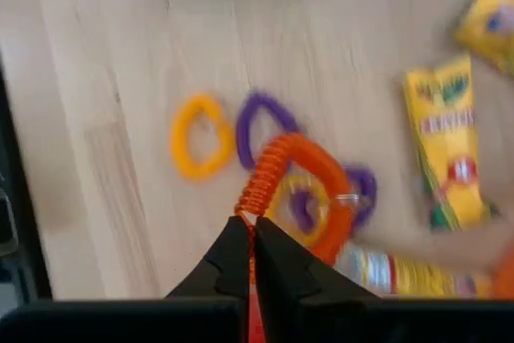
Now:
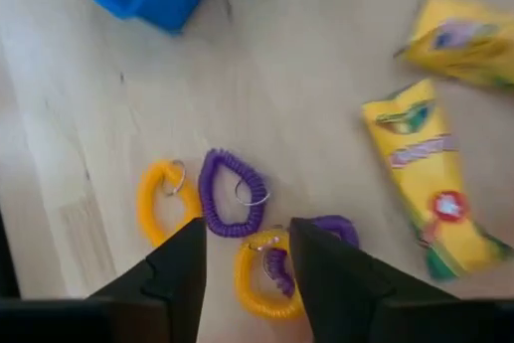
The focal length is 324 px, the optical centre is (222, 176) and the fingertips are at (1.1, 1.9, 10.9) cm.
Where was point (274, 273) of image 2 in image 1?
[298, 213]
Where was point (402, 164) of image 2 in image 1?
[430, 131]
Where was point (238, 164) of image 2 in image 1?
[278, 108]
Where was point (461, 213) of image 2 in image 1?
[470, 179]
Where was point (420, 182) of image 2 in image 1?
[442, 148]
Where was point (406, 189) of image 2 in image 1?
[428, 152]
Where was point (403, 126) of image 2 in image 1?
[436, 97]
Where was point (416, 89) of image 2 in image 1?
[455, 66]
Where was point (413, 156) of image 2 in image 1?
[441, 125]
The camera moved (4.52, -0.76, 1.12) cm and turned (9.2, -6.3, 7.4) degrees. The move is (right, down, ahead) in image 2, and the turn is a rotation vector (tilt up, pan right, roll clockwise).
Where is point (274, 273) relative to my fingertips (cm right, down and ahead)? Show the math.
Same point in image 1: (298, 213)
Lens distortion: small
Without the rotation = (298, 213) rotated by (-9.2, 6.3, -7.4) degrees = (348, 256)
Parallax in x = 348 - 274 = 74 px
Pixels from centre = 348 - 222 = 126 px
Depth = (focal length * move right - pixels from centre * move ahead) / parallax = (324 * 4.52 - 126 * 1.12) / 74 = (1464.48 - 141.12) / 74 = 1323.36 / 74 = 17.9 cm
Right of the camera = (x - centre x) * depth / focal length = (274 - 222) * 17.9 / 324 = 2.9 cm
Down from the camera = (y - centre y) * depth / focal length = (273 - 176) * 17.9 / 324 = 5.4 cm
Offset = (right, down, depth) - fingertips = (2.9, 5.4, 17.9) - (1.1, 1.9, 10.9) = (1.8, 3.5, 7.0) cm
Would the fingertips close on that exact spot? no
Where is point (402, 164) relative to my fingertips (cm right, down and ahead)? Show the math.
Same point in image 1: (430, 131)
Lens distortion: small
Without the rotation = (430, 131) rotated by (-9.2, 6.3, -7.4) degrees = (475, 151)
Parallax in x = 475 - 402 = 73 px
Pixels from centre = 475 - 222 = 253 px
Depth = (focal length * move right - pixels from centre * move ahead) / parallax = (324 * 4.52 - 253 * 1.12) / 73 = (1464.48 - 283.36) / 73 = 1181.12 / 73 = 16.2 cm
Right of the camera = (x - centre x) * depth / focal length = (402 - 222) * 16.2 / 324 = 9.0 cm
Down from the camera = (y - centre y) * depth / focal length = (164 - 176) * 16.2 / 324 = -0.6 cm
Offset = (right, down, depth) - fingertips = (9.0, -0.6, 16.2) - (1.1, 1.9, 10.9) = (7.9, -2.5, 5.3) cm
Would the fingertips close on that exact spot? no
